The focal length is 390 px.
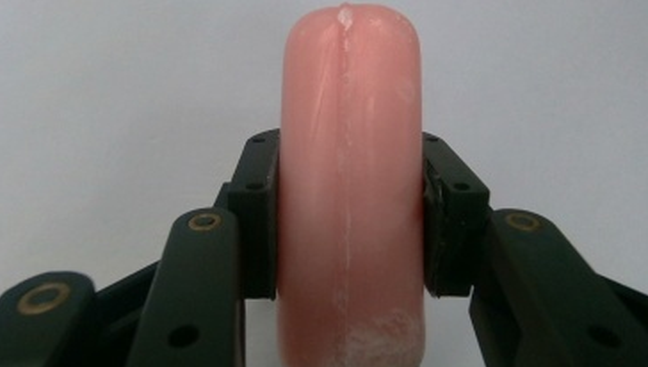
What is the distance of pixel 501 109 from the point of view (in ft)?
0.555

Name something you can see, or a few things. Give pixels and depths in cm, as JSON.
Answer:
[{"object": "pink sausage", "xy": [349, 198], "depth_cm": 7.9}]

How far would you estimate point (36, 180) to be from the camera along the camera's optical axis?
5.65 inches

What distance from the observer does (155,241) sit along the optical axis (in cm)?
14.6

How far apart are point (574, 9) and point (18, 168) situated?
9.75 inches

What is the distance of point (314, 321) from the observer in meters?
0.080

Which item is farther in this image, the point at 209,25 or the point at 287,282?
the point at 209,25

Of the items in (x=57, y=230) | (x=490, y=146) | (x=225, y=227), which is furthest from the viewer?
(x=490, y=146)

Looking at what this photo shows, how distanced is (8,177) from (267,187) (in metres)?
0.125

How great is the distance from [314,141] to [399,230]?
2.6cm

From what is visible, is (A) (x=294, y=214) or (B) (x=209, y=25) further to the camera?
(B) (x=209, y=25)

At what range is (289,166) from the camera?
0.084m

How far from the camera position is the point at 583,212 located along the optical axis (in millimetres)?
169

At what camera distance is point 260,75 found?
15.9 centimetres

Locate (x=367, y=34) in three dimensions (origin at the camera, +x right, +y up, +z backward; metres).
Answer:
(0.009, 0.031, -0.080)

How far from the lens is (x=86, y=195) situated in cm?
14.5

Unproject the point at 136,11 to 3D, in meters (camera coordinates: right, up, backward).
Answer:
(-0.078, 0.072, -0.156)

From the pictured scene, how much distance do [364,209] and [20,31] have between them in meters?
0.162
